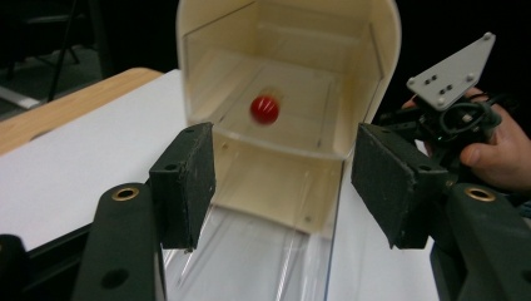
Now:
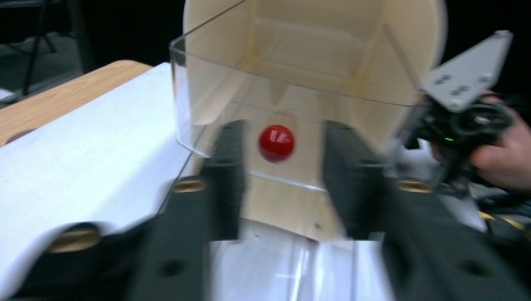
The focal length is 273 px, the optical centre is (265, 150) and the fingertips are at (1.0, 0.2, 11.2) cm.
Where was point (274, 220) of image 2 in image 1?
[266, 211]
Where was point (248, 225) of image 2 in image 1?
[238, 215]
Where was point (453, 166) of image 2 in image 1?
[446, 164]
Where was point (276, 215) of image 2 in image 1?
[267, 206]
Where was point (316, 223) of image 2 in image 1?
[307, 216]
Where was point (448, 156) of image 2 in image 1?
[440, 154]
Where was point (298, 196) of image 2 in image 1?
[292, 187]
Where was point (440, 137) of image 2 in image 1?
[432, 137]
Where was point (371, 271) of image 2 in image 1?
[354, 262]
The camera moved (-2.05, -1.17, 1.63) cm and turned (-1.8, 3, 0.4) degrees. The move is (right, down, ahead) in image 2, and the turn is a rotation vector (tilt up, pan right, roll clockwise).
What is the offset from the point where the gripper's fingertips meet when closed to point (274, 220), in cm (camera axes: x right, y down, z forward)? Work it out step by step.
Match in image 1: (266, 211)
Lens distortion: small
With the camera's turn undone = (266, 211) rotated by (1.8, -3, -0.4) degrees = (252, 202)
Parallax in x = 252 - 274 = -22 px
Pixels from centre = 252 - 265 = -13 px
Depth = (focal length · move right - pixels from centre · move ahead) / parallax = (273 · (-2.05) - (-13) · 1.63) / (-22) = (-559.65 - (-21.19)) / (-22) = -538.46 / (-22) = 24.5 cm
Right of the camera = (x - centre x) · depth / focal length = (274 - 265) · 24.5 / 273 = 0.8 cm
Down from the camera = (y - centre y) · depth / focal length = (220 - 150) · 24.5 / 273 = 6.3 cm
From the fingertips = (right, down, depth) - fingertips = (0.8, 6.3, 24.5) - (1.0, 0.2, 11.2) = (-0.2, 6.1, 13.3) cm
Between the fingers? no
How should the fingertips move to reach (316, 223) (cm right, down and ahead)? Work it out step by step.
Match in image 1: (307, 216)
Lens distortion: small
With the camera's turn undone = (307, 216) rotated by (1.8, -3, -0.4) degrees = (293, 206)
Parallax in x = 293 - 316 = -23 px
Pixels from centre = 293 - 265 = 28 px
Depth = (focal length · move right - pixels from centre · move ahead) / parallax = (273 · (-2.05) - 28 · 1.63) / (-23) = (-559.65 - 45.64) / (-23) = -605.29 / (-23) = 26.3 cm
Right of the camera = (x - centre x) · depth / focal length = (316 - 265) · 26.3 / 273 = 4.9 cm
Down from the camera = (y - centre y) · depth / focal length = (223 - 150) · 26.3 / 273 = 7.0 cm
From the fingertips = (right, down, depth) - fingertips = (4.9, 7.0, 26.3) - (1.0, 0.2, 11.2) = (3.9, 6.8, 15.1) cm
Between the fingers? no
